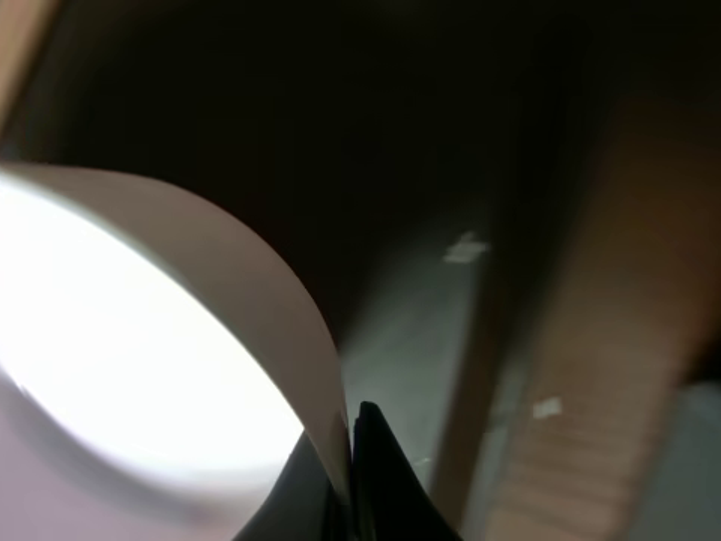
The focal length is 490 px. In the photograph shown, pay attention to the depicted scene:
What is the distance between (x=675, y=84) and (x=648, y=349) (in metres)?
0.067

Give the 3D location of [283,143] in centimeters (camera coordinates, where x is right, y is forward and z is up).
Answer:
(-2.0, 12.5, 3.3)

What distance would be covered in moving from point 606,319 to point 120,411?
0.432ft

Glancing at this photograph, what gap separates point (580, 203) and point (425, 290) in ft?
0.145

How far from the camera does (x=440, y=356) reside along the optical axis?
14.0 cm

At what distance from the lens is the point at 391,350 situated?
141 mm

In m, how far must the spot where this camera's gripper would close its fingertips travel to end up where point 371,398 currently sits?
0.052

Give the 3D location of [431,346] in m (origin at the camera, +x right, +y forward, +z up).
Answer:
(0.020, 0.139, -0.021)

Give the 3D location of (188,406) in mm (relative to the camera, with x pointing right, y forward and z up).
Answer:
(-45, 125, -35)

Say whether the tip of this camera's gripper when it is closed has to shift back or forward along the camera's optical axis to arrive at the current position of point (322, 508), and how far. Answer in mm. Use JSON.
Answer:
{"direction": "back", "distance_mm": 37}

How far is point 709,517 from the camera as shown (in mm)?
146

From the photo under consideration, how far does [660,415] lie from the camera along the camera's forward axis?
0.140m

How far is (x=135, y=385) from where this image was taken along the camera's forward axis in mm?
124

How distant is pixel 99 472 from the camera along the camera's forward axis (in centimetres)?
13.1

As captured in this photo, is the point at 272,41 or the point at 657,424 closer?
the point at 272,41

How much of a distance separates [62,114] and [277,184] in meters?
0.062

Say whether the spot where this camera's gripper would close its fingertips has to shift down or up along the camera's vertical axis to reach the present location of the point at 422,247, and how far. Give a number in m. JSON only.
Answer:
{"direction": "up", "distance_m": 0.041}

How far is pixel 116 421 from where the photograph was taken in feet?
0.423

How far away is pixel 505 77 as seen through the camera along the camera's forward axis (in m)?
0.115

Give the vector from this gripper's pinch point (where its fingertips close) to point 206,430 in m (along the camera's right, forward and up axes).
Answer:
(-0.036, 0.032, -0.008)

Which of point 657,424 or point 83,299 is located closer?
point 83,299

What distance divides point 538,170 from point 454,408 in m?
0.071

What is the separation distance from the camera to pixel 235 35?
0.386ft

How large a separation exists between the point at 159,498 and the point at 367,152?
110 mm
